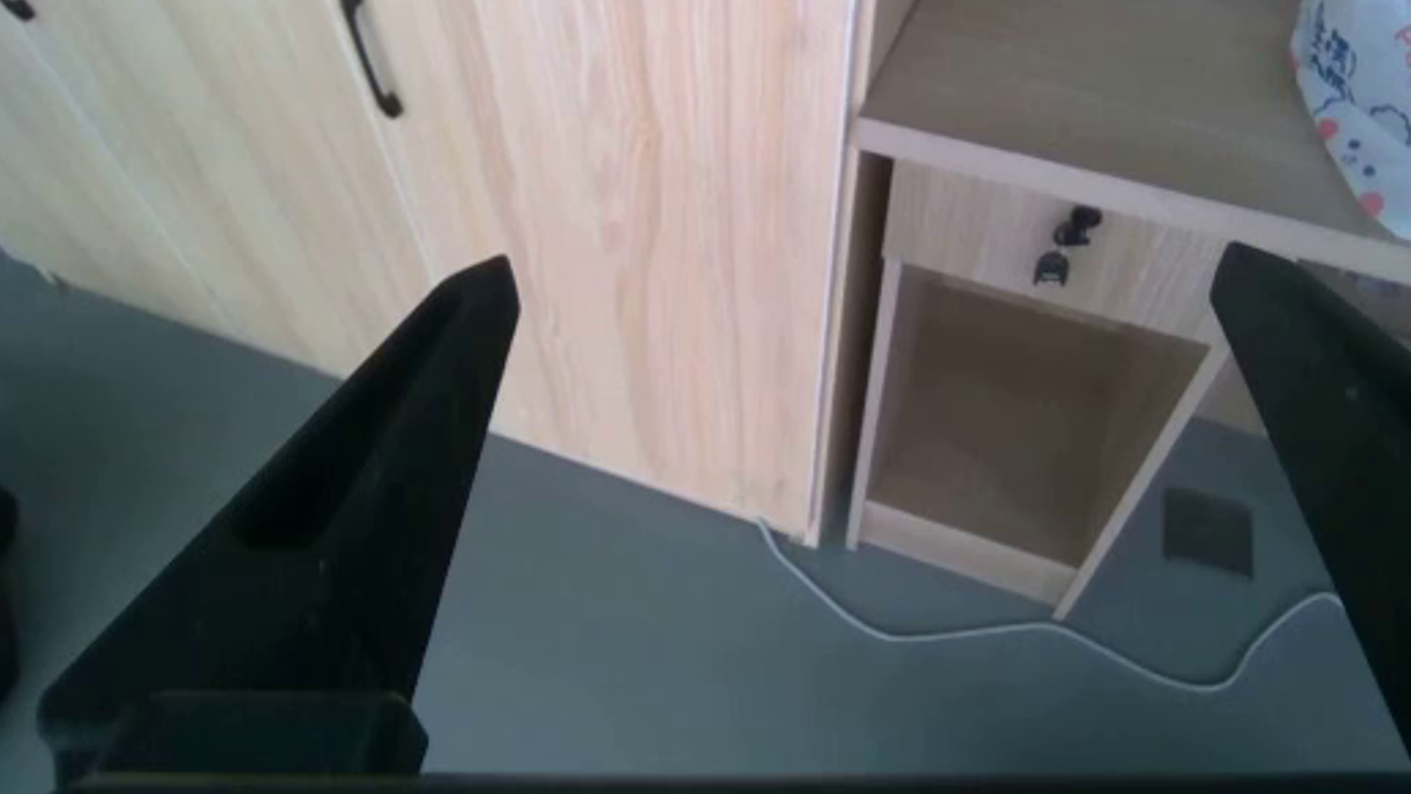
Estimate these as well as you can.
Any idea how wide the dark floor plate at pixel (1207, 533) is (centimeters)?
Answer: 11 cm.
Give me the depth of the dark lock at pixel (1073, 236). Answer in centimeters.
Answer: 61 cm.
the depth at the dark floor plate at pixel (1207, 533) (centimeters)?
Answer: 108 cm.
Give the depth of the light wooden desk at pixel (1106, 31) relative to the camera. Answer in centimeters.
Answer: 67 cm.
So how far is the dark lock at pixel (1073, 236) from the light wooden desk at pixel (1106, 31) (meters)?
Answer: 0.18 m.
